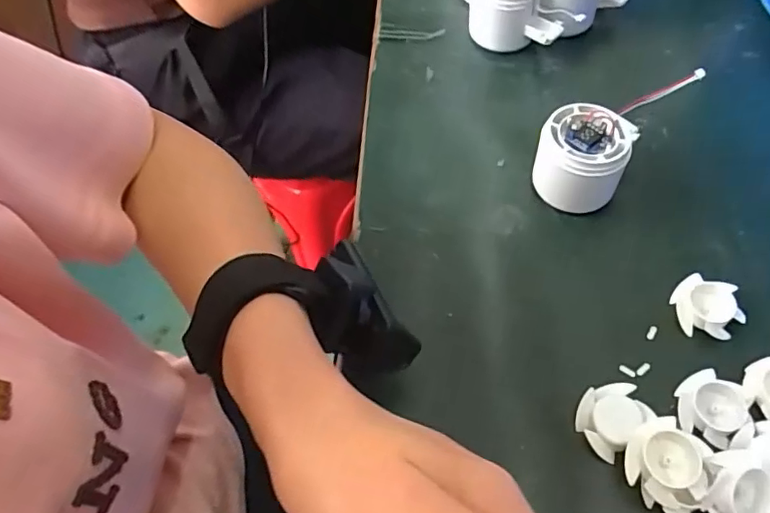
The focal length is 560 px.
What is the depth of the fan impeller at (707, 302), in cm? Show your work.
Opposite edges: (669, 303), (738, 303)
Physical size ≈ 4.2 cm
Apparent size = 738 - 669 = 69 px
Depth = focal length * physical size / apparent size = 560 * 4.2 / 69 = 34.1 cm
